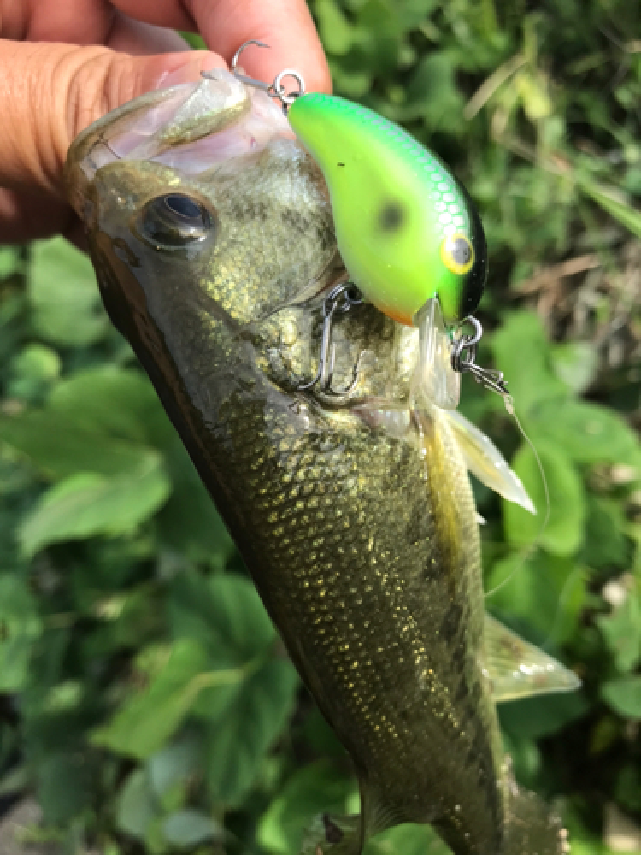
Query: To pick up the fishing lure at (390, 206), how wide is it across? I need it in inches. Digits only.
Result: 0.9
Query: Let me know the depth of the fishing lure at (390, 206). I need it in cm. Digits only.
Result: 13.4
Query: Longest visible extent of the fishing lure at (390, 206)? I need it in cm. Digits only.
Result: 6.0
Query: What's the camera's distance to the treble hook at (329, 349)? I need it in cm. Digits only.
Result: 14.8
